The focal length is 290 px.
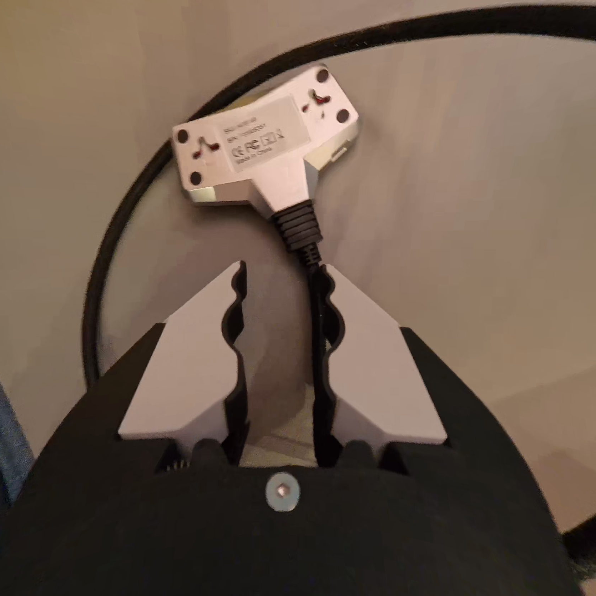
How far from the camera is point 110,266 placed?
0.554ft

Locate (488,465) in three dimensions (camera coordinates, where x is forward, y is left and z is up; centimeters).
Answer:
(6.0, -3.7, -3.4)

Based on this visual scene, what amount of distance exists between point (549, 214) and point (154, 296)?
0.22 metres

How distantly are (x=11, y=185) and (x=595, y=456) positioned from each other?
0.37m

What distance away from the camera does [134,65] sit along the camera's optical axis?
0.538 ft

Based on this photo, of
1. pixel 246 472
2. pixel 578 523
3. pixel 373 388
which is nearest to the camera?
pixel 246 472

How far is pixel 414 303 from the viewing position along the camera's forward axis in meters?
0.17

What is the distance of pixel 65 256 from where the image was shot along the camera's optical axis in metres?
0.17

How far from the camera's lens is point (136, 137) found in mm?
166

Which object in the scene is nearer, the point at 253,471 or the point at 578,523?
the point at 253,471

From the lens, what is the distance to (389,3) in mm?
159

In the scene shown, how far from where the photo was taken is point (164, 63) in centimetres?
16.4

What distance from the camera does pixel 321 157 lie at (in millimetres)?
147

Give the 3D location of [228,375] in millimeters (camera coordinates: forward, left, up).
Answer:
(75, 19, -21)

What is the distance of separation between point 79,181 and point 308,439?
0.683ft

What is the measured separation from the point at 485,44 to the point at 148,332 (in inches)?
8.59

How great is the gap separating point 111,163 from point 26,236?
7.1cm

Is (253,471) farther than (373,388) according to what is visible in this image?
No

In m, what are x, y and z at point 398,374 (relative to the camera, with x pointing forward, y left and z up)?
(0.078, -0.026, -0.020)

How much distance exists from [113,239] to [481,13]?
0.640 feet

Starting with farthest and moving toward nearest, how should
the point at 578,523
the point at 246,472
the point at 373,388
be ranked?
the point at 578,523 > the point at 373,388 > the point at 246,472

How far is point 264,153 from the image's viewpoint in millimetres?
143
